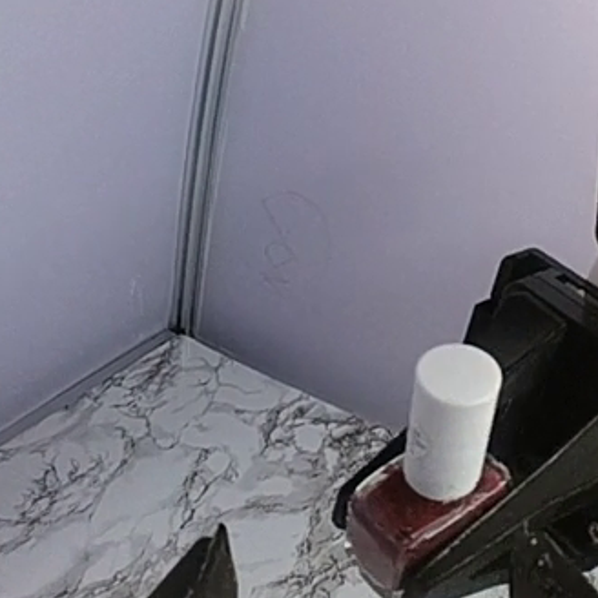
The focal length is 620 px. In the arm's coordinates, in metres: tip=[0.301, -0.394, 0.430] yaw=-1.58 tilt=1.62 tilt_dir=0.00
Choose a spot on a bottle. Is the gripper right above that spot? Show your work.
Bottle: pixel (425, 496)
Spot straight below the gripper: below the image
Offset right in the image ≈ 0.013 m
Offset up in the image ≈ 0.025 m
Image right, in the arm's axes = (cos(yaw), sin(yaw)) = (cos(-1.58), sin(-1.58)) = (-0.009, -1.000)
Image up, in the arm's axes = (-sin(yaw), cos(yaw)) = (1.000, -0.009)
Move = offset right × image right + offset up × image up = 0.013 × (-0.009, -1.000) + 0.025 × (1.000, -0.009) = (0.025, -0.013) m
New position = tip + move = (0.301, -0.394) + (0.025, -0.013) = (0.326, -0.407) m
Distance to move = √(0.025² + (-0.013)²) = 0.028 m
Lined up (within 0.02 m)? 0.028 ≥ 0.02, so no
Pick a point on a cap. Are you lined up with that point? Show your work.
Cap: pixel (458, 378)
Spot straight below the gripper: below the image
Offset right in the image ≈ 0.010 m
Offset up in the image ≈ 0.024 m
Image right, in the arm's axes = (cos(yaw), sin(yaw)) = (cos(-1.58), sin(-1.58)) = (-0.009, -1.000)
Image up, in the arm's axes = (-sin(yaw), cos(yaw)) = (1.000, -0.009)
Move = offset right × image right + offset up × image up = 0.010 × (-0.009, -1.000) + 0.024 × (1.000, -0.009) = (0.024, -0.010) m
New position = tip + move = (0.301, -0.394) + (0.024, -0.010) = (0.325, -0.404) m
Distance to move = √(0.024² + (-0.010)²) = 0.026 m
Lined up (within 0.02 m)? 0.026 ≥ 0.02, so no
